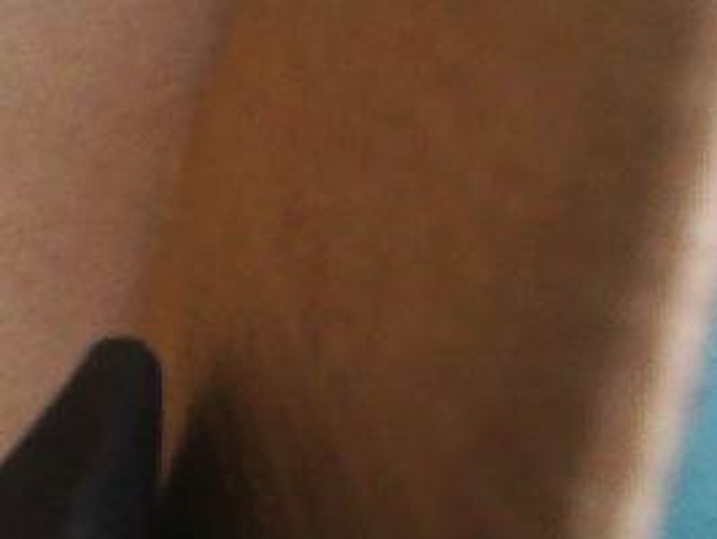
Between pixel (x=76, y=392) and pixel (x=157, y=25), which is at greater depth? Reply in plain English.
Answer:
pixel (x=157, y=25)
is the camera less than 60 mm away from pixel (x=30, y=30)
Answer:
no
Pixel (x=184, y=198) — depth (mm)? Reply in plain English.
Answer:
That's 153 mm.
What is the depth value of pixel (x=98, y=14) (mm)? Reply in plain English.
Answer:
Estimated at 152 mm.
